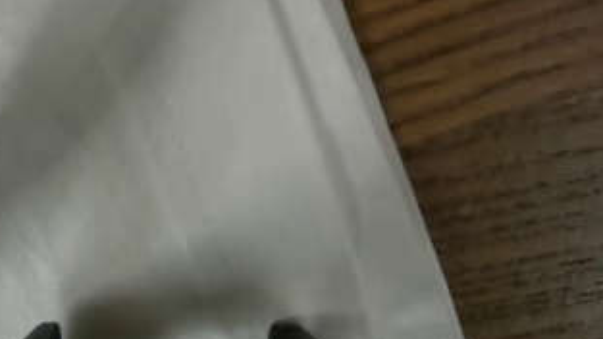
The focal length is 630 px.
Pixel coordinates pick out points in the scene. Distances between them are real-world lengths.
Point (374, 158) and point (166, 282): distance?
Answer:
That's roughly 3.6 centimeters.
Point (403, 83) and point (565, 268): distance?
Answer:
That's roughly 3.6 centimeters.
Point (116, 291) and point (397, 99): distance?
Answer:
That's roughly 5.1 centimeters.
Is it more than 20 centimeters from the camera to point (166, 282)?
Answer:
Nope.
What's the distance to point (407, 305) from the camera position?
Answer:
It's 9.8 centimeters away.
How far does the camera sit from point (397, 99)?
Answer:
I'd say 9.2 centimeters.
